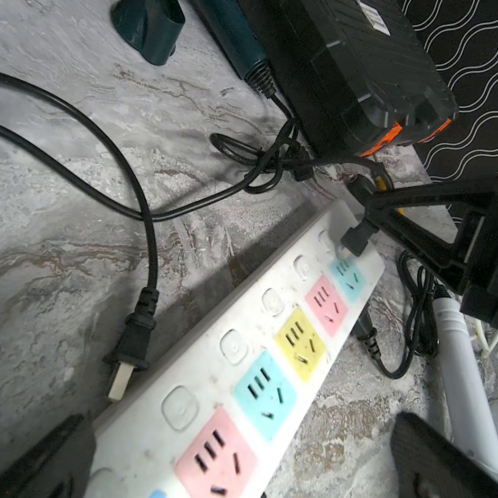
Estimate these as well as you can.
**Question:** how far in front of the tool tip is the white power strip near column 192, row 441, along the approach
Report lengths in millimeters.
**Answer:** 28 millimeters

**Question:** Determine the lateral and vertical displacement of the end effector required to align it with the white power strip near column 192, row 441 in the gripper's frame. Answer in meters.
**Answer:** left: 0.023 meters, down: 0.044 meters

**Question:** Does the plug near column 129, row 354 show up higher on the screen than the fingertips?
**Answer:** yes

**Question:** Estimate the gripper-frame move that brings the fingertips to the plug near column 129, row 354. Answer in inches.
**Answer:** left: 2.1 inches, down: 0.8 inches, forward: 2.1 inches

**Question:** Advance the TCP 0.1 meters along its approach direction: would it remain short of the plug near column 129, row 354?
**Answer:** no

